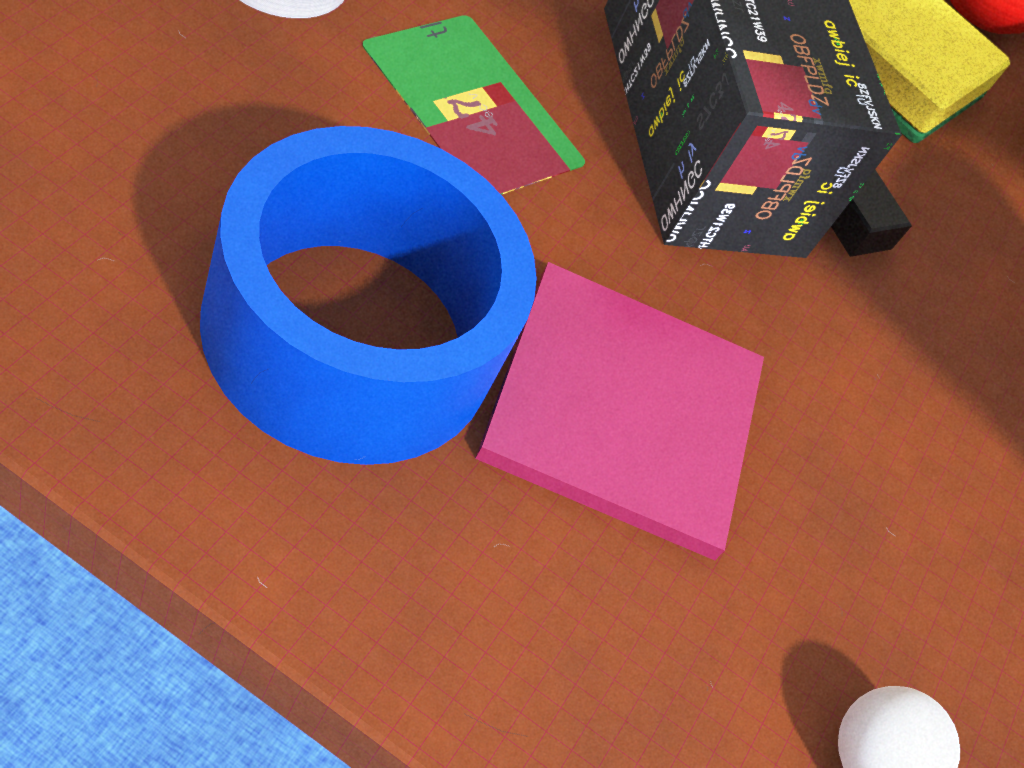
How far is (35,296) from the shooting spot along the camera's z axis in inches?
16.68

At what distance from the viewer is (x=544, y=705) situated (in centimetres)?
40.1

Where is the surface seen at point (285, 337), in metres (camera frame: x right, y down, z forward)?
(-0.064, -0.013, 0.386)

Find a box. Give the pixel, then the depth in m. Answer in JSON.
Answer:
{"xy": [751, 117], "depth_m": 0.467}

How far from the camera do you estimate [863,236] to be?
54.2 centimetres

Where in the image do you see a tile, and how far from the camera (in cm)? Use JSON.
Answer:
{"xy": [626, 411], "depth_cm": 46.2}

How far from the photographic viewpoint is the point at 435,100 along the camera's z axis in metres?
0.53

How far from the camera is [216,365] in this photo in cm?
42.3

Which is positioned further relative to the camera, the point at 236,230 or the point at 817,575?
the point at 817,575

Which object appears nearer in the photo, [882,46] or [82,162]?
[82,162]

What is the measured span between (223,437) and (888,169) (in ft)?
1.07

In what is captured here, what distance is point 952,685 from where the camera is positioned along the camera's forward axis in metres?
0.45

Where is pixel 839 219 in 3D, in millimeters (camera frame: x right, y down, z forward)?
(133, -67, 552)

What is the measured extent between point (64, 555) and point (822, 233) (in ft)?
2.53

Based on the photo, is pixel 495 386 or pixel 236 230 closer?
pixel 236 230

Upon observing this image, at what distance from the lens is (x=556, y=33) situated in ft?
1.88

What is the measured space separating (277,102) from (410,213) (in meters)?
0.08

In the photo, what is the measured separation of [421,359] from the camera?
0.40 meters

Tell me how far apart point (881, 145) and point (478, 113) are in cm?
15.3
